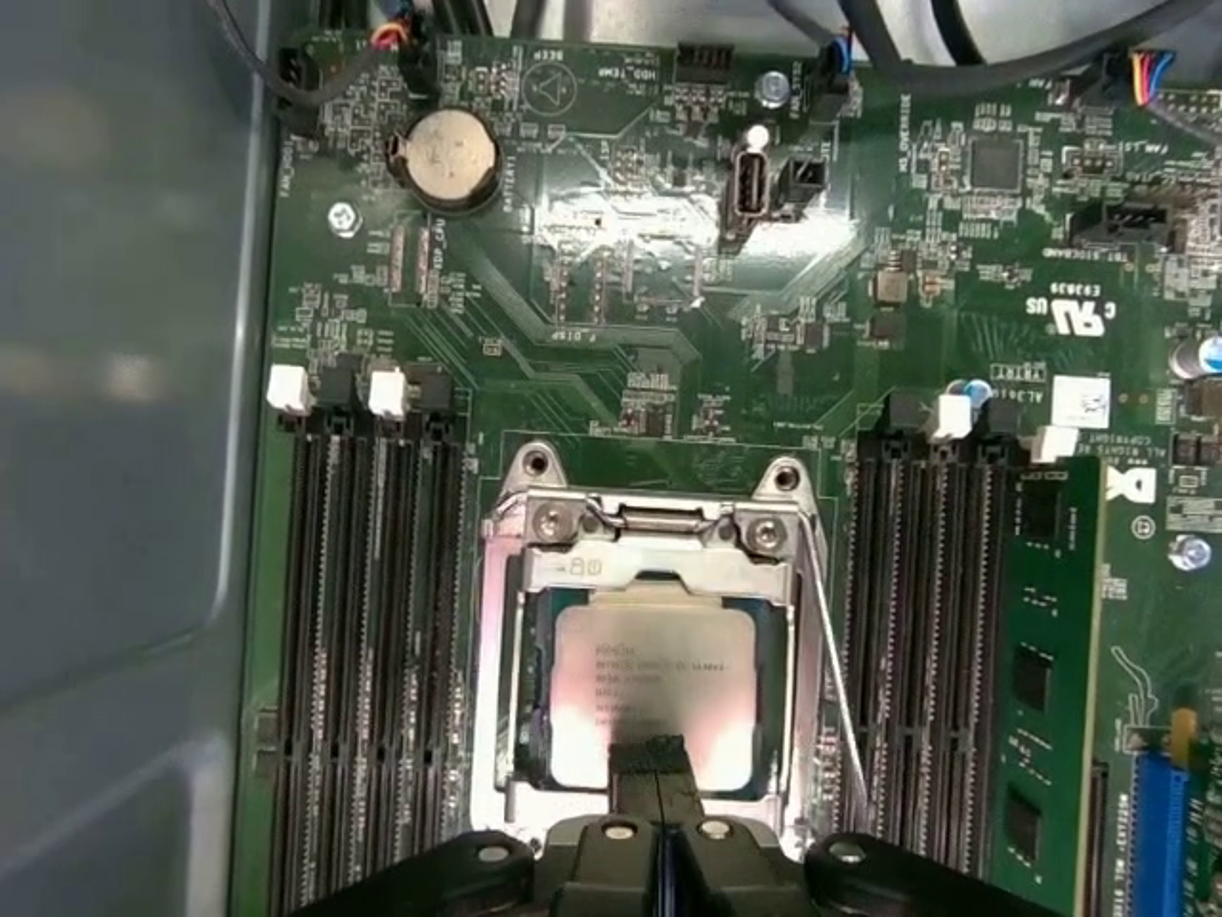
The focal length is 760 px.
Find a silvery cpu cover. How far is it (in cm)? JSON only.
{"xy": [640, 547], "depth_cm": 16.3}
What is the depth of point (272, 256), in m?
0.170
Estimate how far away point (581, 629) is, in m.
0.161
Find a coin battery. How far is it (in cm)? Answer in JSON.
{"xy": [443, 155], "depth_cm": 16.4}
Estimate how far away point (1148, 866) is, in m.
0.165
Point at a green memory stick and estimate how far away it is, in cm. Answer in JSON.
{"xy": [1041, 690], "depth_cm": 14.9}
